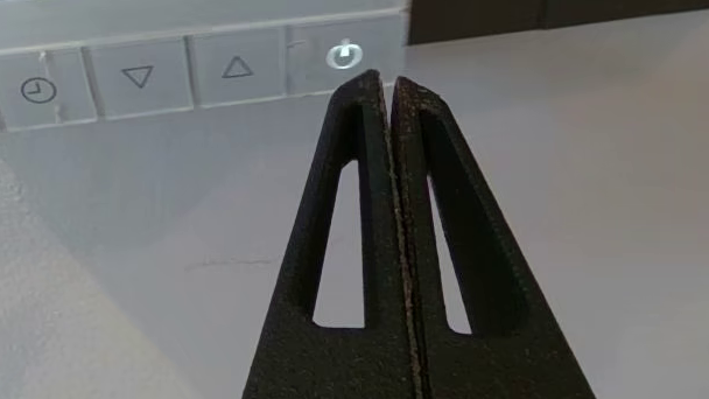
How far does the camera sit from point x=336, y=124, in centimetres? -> approximately 11.3 cm
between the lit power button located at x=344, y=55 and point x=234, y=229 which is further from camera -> point x=234, y=229
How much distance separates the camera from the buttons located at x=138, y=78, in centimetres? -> approximately 11.7 cm
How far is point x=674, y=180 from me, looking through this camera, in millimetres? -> approximately 197 mm
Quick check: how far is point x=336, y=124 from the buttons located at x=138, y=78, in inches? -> approximately 1.3 in
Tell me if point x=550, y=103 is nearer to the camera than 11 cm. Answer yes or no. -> no
